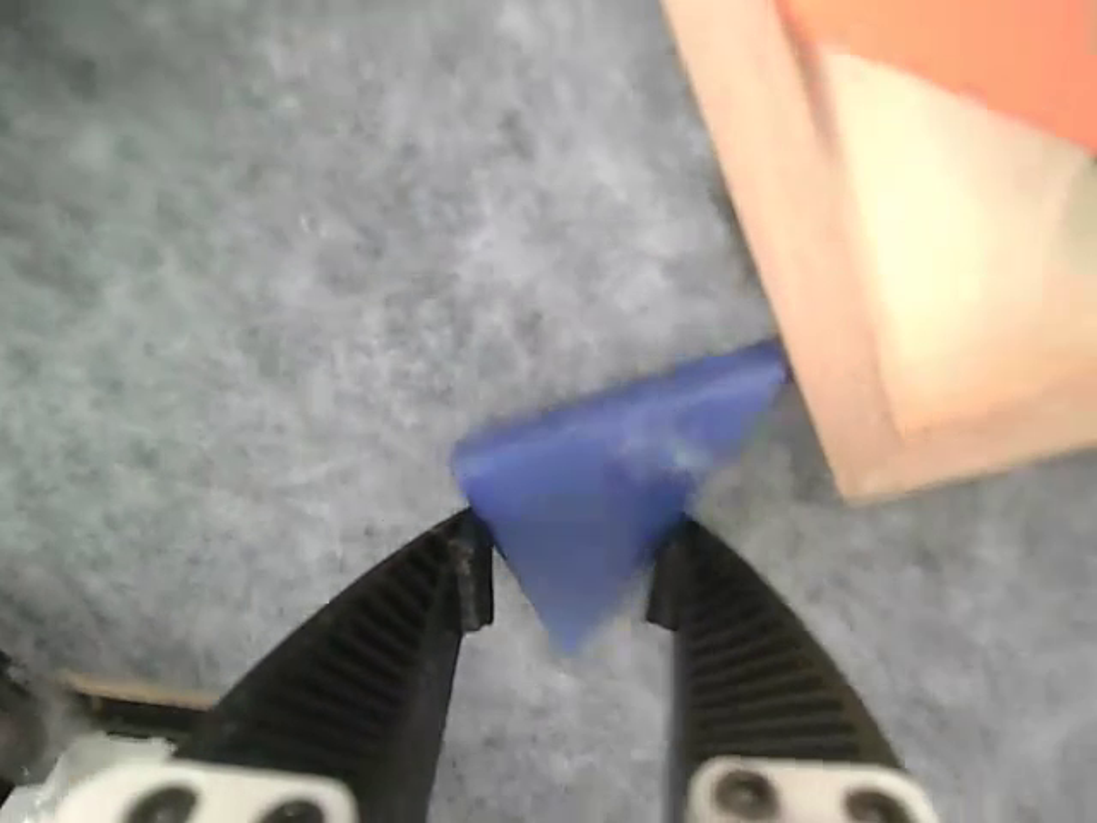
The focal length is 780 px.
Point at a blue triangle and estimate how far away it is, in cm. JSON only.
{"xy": [576, 487], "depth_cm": 11.8}
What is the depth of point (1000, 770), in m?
0.156
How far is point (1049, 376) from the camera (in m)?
0.105
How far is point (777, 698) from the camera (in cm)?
8.6
